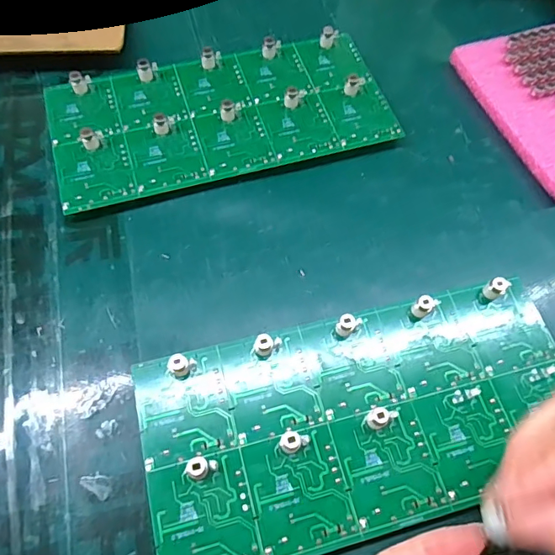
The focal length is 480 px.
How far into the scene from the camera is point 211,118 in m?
0.325

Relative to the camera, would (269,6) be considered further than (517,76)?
Yes

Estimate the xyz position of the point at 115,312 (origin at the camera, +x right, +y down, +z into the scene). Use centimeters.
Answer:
(-9.2, 2.0, 27.2)

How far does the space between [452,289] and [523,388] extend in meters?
0.065

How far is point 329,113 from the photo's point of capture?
33.3 cm

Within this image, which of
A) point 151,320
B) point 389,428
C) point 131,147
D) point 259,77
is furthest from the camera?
point 259,77

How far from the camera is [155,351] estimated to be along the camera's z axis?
0.262 m

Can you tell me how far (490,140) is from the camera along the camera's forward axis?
0.345 m

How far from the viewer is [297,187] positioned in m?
0.315

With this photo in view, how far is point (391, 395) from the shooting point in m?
0.251

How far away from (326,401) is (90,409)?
0.123 meters

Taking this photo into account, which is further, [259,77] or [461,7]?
[461,7]

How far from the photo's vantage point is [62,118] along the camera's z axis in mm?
319

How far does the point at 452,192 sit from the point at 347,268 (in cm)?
9.5

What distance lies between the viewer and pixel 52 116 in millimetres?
320

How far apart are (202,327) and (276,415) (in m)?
0.066

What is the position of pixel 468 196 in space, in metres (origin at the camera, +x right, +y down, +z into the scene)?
(0.128, -0.054, 0.319)

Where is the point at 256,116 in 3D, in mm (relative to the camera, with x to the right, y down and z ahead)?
(-15, -111, 328)

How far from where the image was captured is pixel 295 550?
21.7 cm

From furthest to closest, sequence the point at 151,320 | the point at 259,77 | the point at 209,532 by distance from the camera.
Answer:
the point at 259,77 > the point at 151,320 > the point at 209,532

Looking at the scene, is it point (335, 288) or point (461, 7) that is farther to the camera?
point (461, 7)

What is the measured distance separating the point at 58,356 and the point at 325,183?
0.194 metres

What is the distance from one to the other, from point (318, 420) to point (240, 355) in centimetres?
5.3
